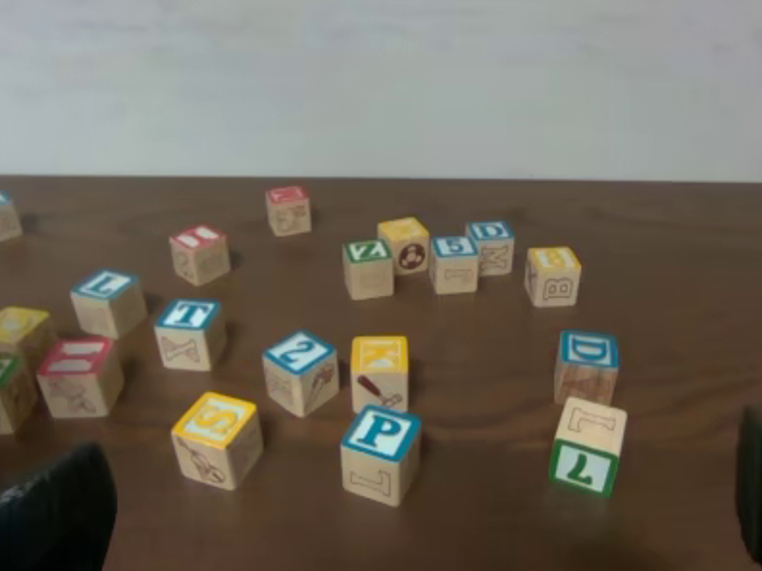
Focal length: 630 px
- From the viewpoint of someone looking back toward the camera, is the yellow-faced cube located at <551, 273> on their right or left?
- Left.
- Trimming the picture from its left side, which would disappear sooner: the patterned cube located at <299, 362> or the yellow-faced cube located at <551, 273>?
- The patterned cube.
